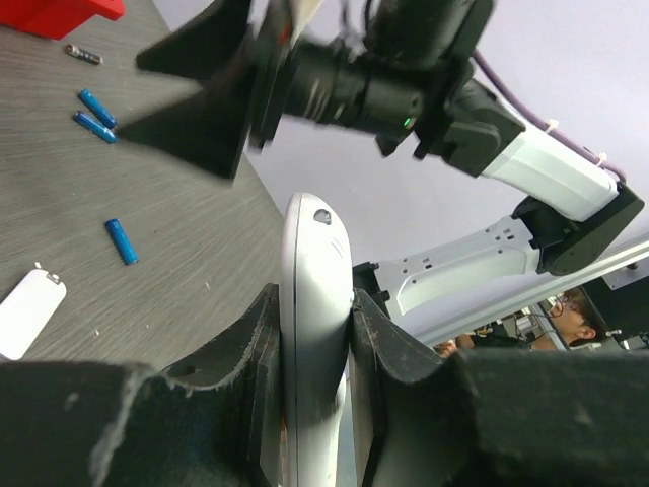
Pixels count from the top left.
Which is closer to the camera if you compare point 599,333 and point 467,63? Point 467,63.
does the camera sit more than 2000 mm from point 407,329 No.
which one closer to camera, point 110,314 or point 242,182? Point 110,314.
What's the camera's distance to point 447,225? 790 mm.
